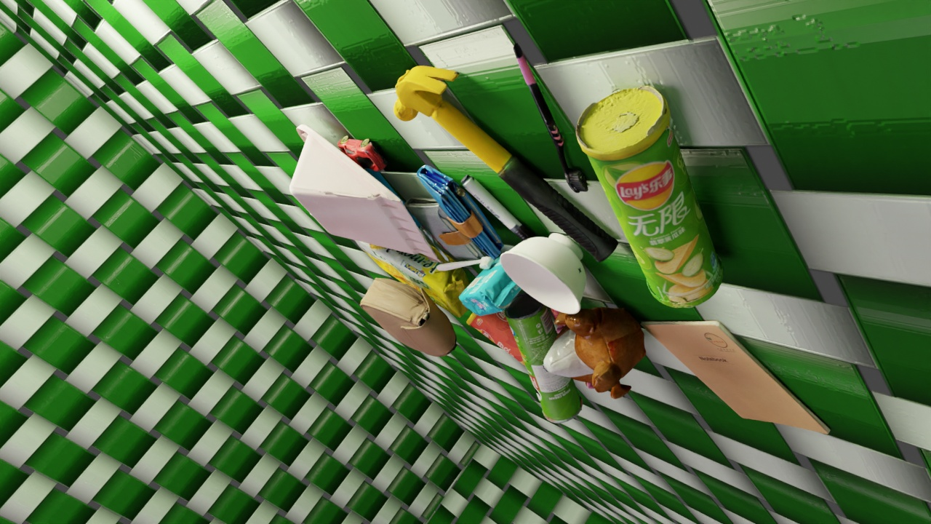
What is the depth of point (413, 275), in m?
1.21
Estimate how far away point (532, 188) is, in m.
0.72
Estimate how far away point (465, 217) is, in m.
0.89
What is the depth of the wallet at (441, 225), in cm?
103.3
